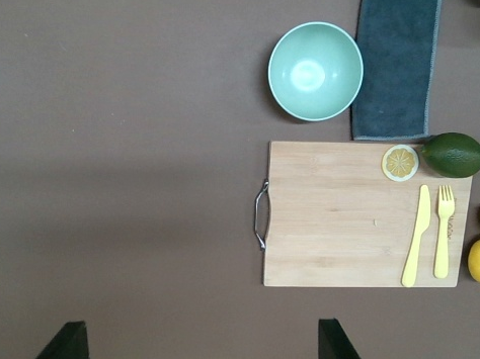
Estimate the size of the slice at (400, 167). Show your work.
Physical size ≈ 5.7 cm
Opposite edges: (400, 145), (400, 181)
Apparent size = 181 - 145 = 36 px
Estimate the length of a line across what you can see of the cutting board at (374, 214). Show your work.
Physical size ≈ 32.1 cm
Opposite edges: (269, 214), (466, 214)
Apparent size = 466 - 269 = 197 px
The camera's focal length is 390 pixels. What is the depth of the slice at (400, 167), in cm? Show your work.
Depth = focal length · physical size / apparent size = 390 · 5.7 / 36 = 61.8 cm
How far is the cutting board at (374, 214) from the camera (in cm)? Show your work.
Depth = focal length · physical size / apparent size = 390 · 32.1 / 197 = 63.5 cm
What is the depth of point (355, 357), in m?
0.119
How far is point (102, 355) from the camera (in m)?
0.653
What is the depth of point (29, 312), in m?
0.634
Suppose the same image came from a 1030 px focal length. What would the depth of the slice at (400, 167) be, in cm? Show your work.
Depth = focal length · physical size / apparent size = 1030 · 5.7 / 36 = 163.1 cm
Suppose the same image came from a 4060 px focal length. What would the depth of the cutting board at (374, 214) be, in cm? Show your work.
Depth = focal length · physical size / apparent size = 4060 · 32.1 / 197 = 661.6 cm
